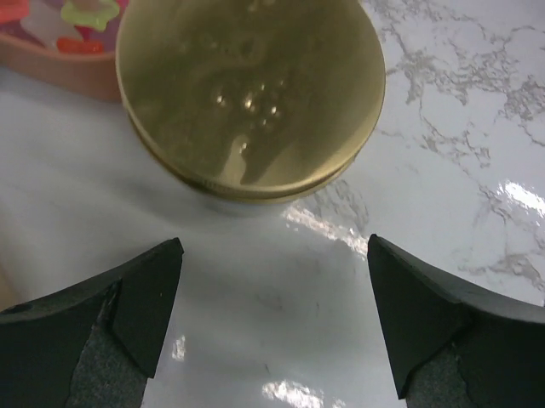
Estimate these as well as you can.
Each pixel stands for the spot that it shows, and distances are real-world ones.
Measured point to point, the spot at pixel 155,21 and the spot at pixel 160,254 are 0.078 m apart.
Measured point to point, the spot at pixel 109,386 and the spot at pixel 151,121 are 0.072 m apart.
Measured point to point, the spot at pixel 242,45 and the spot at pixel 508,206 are 0.170 m apart.
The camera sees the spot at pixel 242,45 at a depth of 0.100 m.
